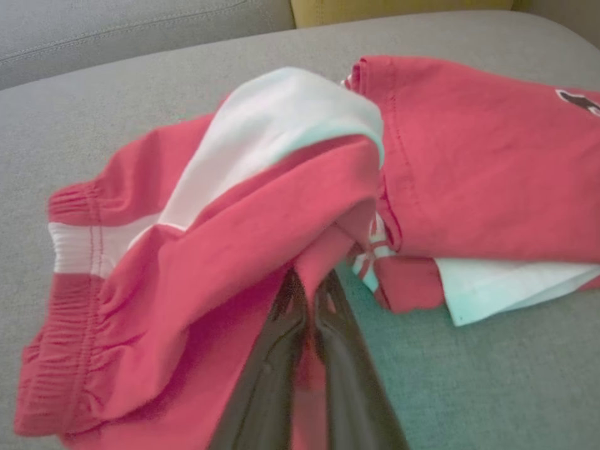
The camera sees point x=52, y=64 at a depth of 45.4 centimetres.
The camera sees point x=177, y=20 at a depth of 44.6 centimetres.
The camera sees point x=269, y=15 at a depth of 47.7 centimetres.
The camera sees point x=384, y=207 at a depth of 15.7 centimetres.
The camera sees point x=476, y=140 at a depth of 17.6 centimetres.
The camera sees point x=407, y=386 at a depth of 14.3 centimetres.
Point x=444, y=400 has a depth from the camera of 13.9 centimetres.
